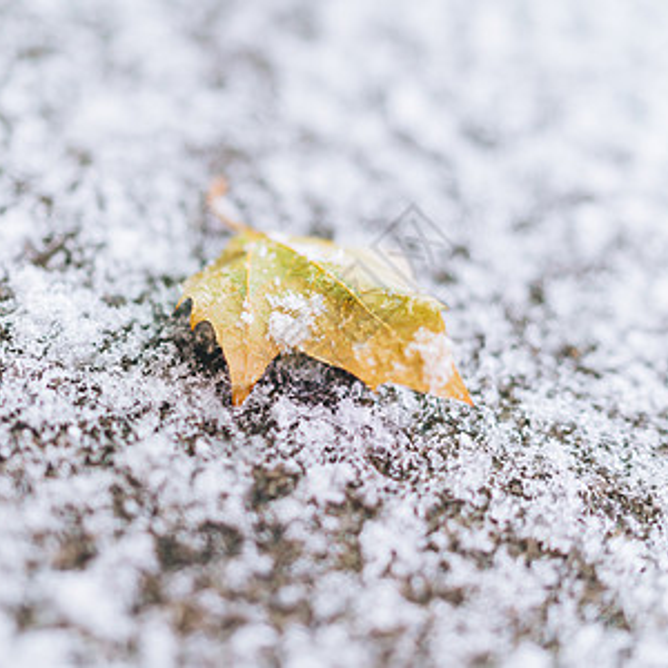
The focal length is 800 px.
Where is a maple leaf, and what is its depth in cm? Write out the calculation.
Location: (321, 312)
Endpoints: (192, 277), (450, 350)
Apparent size = √((450 − 192)² + (350 − 277)²) = 268 px
True size ≈ 6.0 cm
Distance = focal length × true size / apparent size = 800 × 6.0 / 268 = 17.9 cm
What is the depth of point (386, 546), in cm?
16.0
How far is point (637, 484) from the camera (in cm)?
18.0
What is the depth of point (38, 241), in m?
0.22
